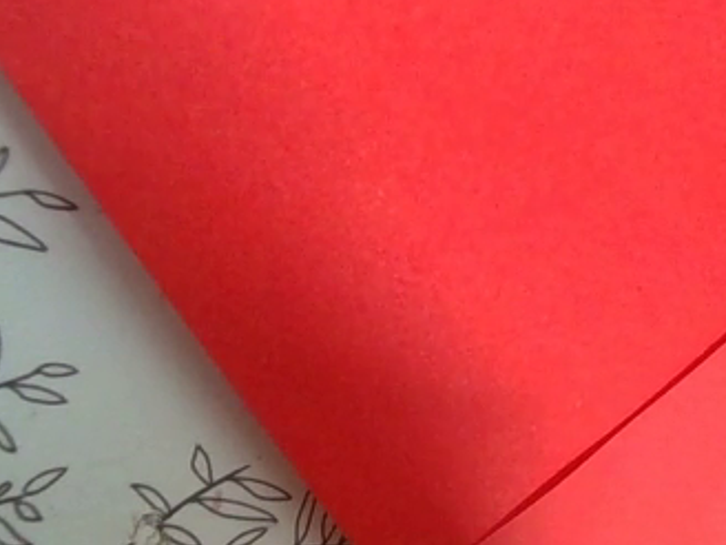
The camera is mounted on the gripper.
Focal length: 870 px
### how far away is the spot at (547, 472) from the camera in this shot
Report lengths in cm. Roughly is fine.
around 9 cm

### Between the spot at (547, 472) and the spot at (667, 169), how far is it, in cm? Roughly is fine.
around 3 cm

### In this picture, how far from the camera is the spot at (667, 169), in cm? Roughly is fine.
around 9 cm

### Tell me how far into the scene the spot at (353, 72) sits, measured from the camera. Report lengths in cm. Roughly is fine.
around 7 cm

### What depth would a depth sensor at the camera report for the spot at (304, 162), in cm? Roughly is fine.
around 7 cm

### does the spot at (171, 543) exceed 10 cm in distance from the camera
no

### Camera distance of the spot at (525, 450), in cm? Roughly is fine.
around 9 cm

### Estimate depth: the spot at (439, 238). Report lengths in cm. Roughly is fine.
around 8 cm

